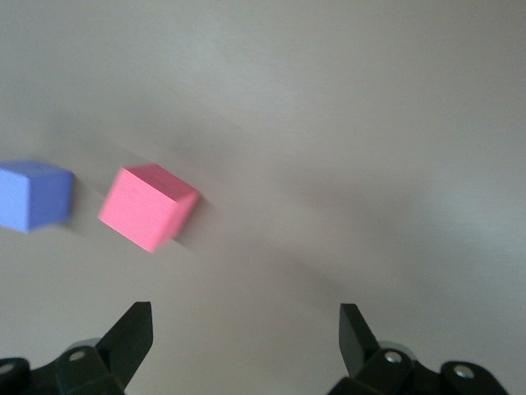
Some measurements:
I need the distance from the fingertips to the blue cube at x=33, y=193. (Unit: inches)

around 11.5 inches

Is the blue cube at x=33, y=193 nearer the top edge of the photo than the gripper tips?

yes

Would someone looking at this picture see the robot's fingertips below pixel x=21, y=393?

no

